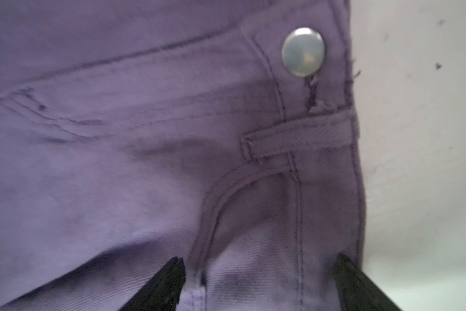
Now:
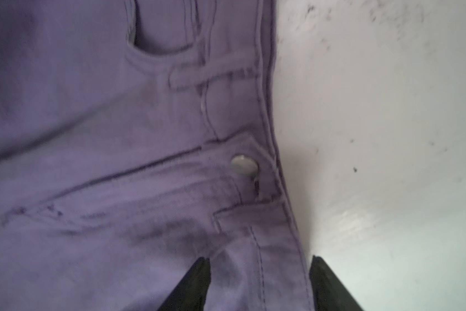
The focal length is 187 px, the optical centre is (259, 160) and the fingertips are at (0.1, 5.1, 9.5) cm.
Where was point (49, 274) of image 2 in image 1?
[28, 188]
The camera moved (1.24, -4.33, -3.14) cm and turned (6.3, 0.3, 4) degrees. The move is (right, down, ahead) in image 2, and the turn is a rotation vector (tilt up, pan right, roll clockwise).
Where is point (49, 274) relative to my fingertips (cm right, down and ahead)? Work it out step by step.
In image 1: (28, 188)
Lens distortion: small, but non-square pixels can throw off triangulation
Estimated depth: about 14.6 cm
Right of the camera: about -16.4 cm
Down from the camera: about 8.3 cm
From the fingertips = (right, down, depth) - fingertips = (-16.4, 8.3, 14.6) - (0.1, 5.1, 9.5) = (-16.5, 3.2, 5.1) cm
Would closing now pinch that exact spot? no
